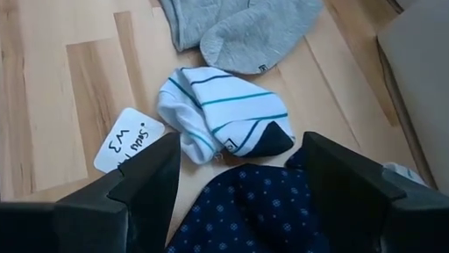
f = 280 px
Annotating this image, I draw a line starting at the gripper and ending at the paper tag at (130, 140). Does it head right or left?
A) left B) right
A) left
In a per-half count of items, which half's total, right or left, does the paper tag at (130, 140) add to?
A) left B) right
A) left
